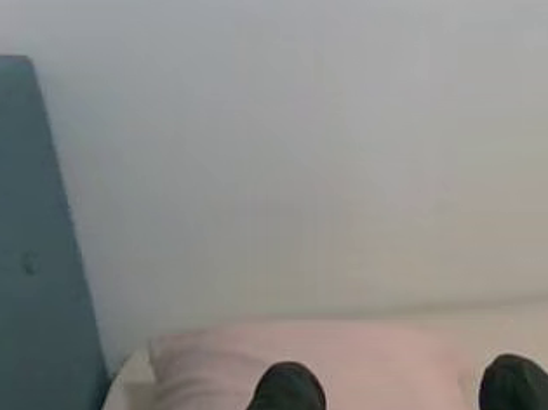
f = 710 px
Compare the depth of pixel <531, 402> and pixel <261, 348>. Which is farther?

Pixel <261, 348> is more distant.

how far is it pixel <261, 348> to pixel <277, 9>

Roughly 431mm in a straight line.

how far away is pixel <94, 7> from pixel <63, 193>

It's about 234mm.

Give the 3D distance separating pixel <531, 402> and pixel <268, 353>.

It comes to 705mm.

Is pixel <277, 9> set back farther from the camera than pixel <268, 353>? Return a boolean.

true

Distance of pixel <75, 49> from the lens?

Depth: 944mm.

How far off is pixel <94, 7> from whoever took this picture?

928mm from the camera.

